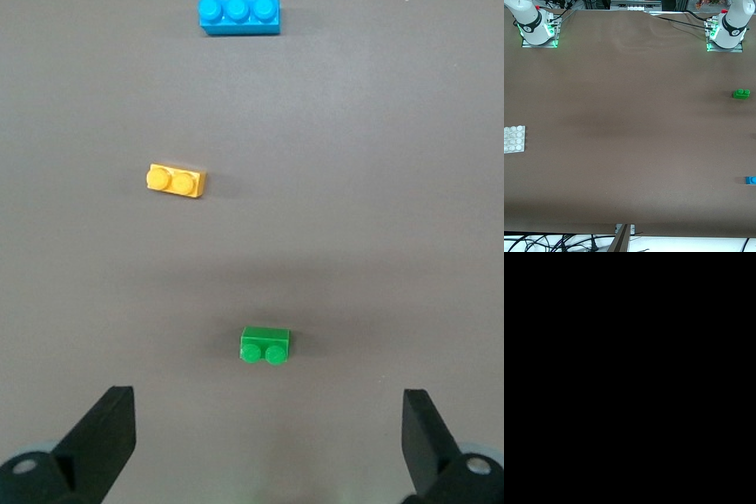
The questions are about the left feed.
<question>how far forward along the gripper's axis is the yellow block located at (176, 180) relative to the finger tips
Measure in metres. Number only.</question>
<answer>0.401</answer>
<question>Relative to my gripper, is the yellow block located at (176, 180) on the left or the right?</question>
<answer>left</answer>
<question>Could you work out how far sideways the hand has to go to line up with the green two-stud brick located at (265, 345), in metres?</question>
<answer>0.034 to the left</answer>
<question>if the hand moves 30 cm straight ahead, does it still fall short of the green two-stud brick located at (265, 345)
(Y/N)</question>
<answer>Y</answer>
